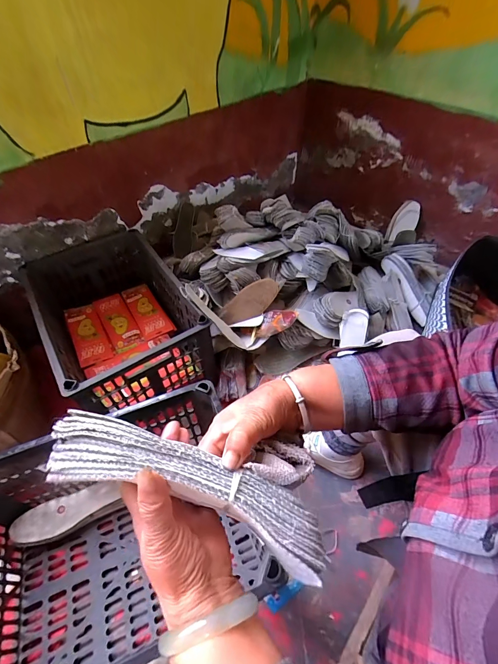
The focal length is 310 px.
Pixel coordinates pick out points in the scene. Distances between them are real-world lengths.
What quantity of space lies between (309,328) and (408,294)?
0.336m

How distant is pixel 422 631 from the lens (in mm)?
201

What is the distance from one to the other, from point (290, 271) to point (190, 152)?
0.578 metres

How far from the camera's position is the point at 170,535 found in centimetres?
22.8

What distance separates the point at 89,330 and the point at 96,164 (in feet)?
1.576

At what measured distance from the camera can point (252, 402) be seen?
30.3 centimetres

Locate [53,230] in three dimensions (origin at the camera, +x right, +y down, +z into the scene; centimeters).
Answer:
(-55.6, -28.8, 89.1)

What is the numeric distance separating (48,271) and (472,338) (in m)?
1.061

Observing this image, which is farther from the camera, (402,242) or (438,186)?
(438,186)

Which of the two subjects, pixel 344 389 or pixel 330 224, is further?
pixel 330 224

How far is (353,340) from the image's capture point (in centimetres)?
76.1

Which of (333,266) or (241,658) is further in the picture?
(333,266)

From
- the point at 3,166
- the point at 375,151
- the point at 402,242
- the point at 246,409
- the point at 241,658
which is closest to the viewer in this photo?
the point at 241,658

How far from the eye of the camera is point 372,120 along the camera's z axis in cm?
117.4

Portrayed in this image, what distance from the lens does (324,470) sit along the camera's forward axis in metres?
0.769

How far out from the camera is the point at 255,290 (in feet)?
2.768

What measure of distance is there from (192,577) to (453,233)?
53.20 inches

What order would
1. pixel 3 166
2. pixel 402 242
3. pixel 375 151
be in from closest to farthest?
pixel 3 166, pixel 402 242, pixel 375 151

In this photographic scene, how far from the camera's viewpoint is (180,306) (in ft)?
2.919

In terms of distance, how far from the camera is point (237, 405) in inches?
12.15

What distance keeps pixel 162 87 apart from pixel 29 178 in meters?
0.510

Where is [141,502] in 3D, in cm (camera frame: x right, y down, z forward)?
(-7.6, 12.1, 22.2)

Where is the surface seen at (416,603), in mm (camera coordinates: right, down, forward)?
(115, 186, 215)
